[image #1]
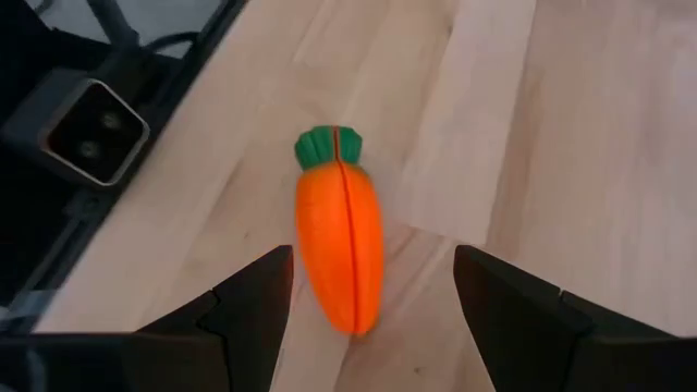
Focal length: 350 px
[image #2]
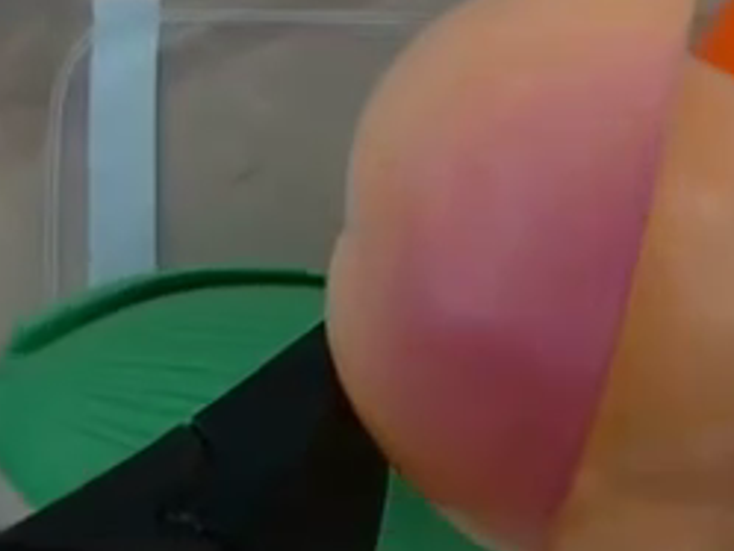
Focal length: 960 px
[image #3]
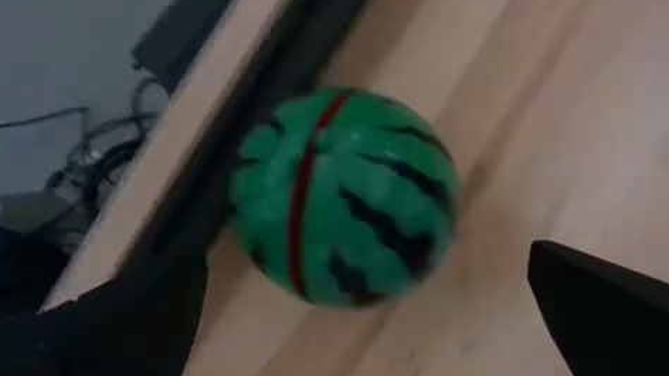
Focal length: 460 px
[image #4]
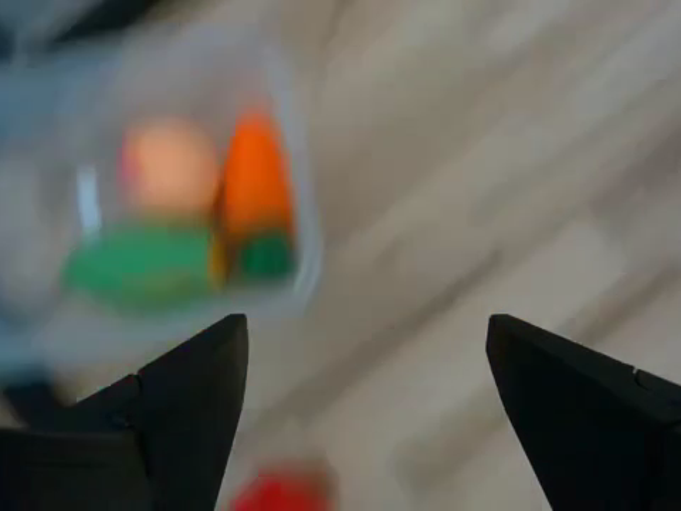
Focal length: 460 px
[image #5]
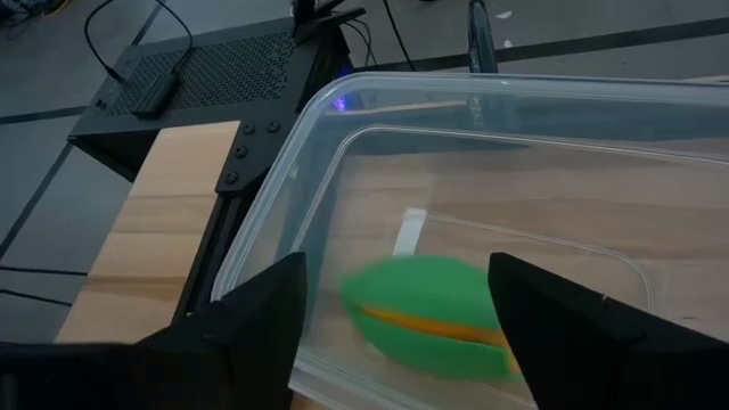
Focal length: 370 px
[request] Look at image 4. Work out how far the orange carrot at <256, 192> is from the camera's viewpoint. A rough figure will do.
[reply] The orange carrot at <256, 192> appears at a camera distance of 9 in.
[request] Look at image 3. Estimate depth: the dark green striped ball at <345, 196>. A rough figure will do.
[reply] The dark green striped ball at <345, 196> has a depth from the camera of 4 in.
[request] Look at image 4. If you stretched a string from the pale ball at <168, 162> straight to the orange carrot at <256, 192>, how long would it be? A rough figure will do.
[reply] The 3D distance between the pale ball at <168, 162> and the orange carrot at <256, 192> comes to 2 in.
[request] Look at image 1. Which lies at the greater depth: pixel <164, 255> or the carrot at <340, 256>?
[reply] Of the two, pixel <164, 255> and the carrot at <340, 256>, the farther is pixel <164, 255>.
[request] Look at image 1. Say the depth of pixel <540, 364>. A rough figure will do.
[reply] Seen from the camera, pixel <540, 364> lies at a depth of 3 in.
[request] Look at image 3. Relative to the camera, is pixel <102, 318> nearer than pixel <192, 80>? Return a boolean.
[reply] True
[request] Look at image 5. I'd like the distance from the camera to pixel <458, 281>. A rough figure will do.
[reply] The distance between the lens and pixel <458, 281> is 7 in.
